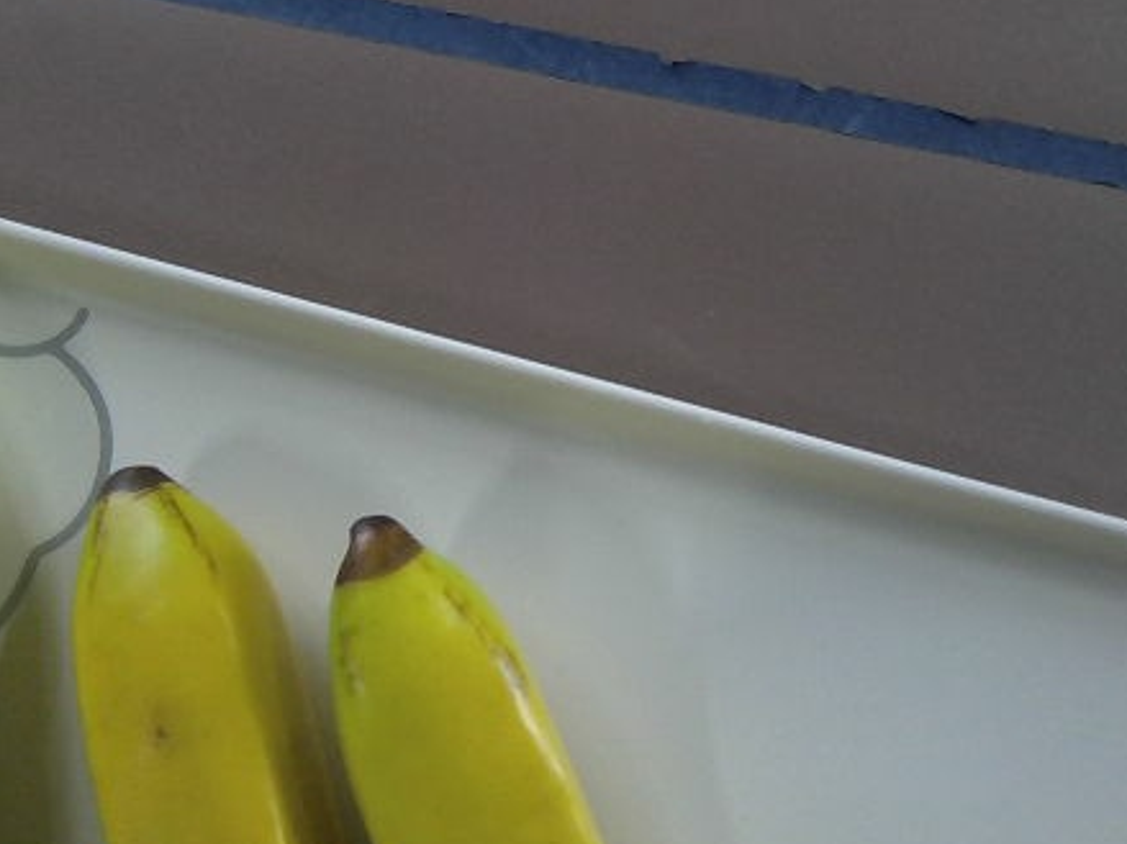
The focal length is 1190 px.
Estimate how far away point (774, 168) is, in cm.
24.9
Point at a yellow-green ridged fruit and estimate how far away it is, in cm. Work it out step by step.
Pixel: (458, 760)
Opposite edges: (347, 756), (535, 681)
Apparent size = √((535 − 347)² + (756 − 681)²) = 202 px
Physical size ≈ 3.2 cm
Depth = focal length × physical size ÷ apparent size = 1190 × 3.2 ÷ 202 = 18.9 cm
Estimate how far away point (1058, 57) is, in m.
0.256
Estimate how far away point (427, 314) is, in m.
0.240
